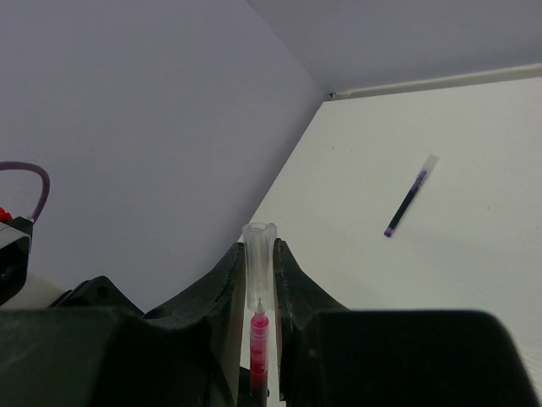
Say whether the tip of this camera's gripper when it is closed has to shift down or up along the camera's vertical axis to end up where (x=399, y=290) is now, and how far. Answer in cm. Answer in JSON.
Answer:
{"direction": "down", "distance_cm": 8.7}

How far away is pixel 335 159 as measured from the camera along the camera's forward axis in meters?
0.646

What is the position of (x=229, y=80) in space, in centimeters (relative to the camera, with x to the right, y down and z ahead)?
(-9.0, -25.9, 69.2)

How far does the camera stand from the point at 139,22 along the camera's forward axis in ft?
1.930

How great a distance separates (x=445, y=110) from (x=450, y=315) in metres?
0.573

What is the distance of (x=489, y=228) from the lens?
1.255ft

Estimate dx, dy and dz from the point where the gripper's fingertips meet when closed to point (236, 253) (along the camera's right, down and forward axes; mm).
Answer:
(-8, -2, -25)

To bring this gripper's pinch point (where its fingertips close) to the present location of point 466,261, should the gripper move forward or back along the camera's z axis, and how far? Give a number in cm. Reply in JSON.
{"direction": "forward", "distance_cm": 23.2}

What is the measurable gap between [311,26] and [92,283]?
2.027 feet

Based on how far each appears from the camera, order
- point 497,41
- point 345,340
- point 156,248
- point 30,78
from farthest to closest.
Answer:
1. point 156,248
2. point 30,78
3. point 497,41
4. point 345,340

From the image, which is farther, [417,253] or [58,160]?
[58,160]

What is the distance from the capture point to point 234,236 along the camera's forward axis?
2.529 feet

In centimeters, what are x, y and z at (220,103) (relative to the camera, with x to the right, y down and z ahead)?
(-10.8, -21.2, 69.4)

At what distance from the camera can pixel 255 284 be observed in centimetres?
14.6

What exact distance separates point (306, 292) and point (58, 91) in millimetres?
623

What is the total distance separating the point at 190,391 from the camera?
0.058 m

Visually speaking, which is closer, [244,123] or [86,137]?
[86,137]

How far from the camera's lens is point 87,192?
1.967 feet

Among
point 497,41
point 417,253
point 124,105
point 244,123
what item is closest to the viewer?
point 417,253

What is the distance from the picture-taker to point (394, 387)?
1.17 inches

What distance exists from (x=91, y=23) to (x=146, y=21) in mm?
90

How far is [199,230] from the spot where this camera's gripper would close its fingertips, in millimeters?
595

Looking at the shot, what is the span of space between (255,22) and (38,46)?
0.399 m

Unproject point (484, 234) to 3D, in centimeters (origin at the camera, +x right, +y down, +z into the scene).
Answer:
(24.5, 3.3, 38.3)

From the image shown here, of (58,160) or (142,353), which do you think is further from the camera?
(58,160)

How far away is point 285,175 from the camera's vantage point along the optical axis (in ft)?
2.441

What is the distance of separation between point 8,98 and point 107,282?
491mm
